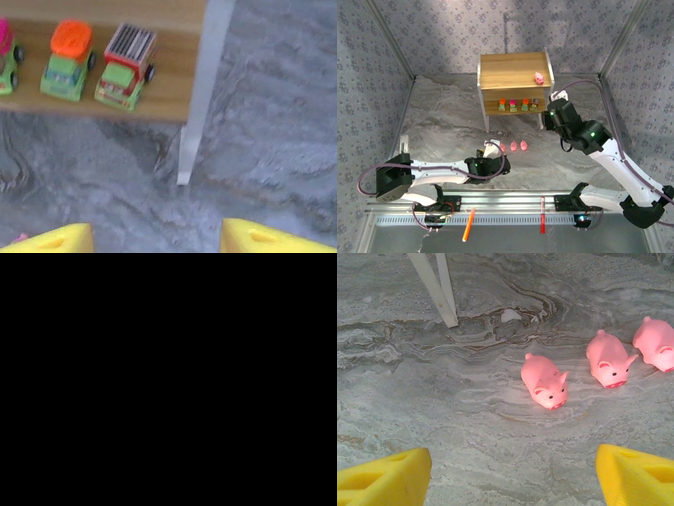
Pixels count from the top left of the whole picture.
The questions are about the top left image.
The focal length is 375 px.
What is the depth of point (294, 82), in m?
0.47
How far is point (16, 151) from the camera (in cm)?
42.4
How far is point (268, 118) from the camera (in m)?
0.44
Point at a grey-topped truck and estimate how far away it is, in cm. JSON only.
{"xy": [126, 64], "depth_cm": 24.9}
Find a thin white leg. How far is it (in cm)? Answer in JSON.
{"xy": [213, 12], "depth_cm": 16.1}
